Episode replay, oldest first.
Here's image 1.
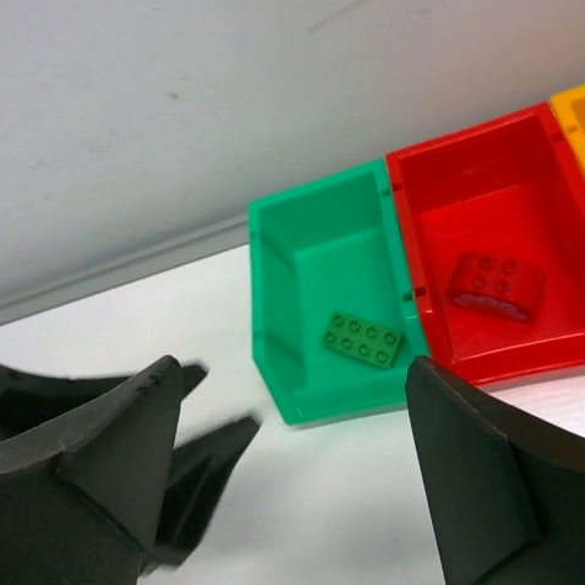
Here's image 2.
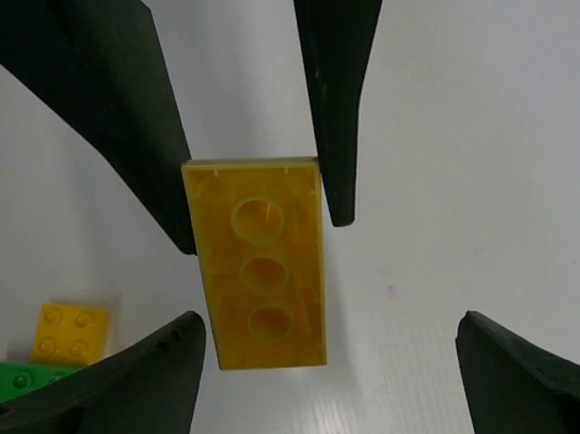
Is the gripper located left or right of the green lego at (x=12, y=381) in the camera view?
right

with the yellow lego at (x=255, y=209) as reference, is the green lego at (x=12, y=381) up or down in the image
down

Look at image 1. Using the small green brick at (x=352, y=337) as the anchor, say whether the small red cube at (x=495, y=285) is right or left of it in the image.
right

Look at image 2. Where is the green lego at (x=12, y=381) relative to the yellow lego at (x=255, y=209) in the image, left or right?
left

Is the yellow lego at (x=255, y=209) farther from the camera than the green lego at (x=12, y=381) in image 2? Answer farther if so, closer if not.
closer

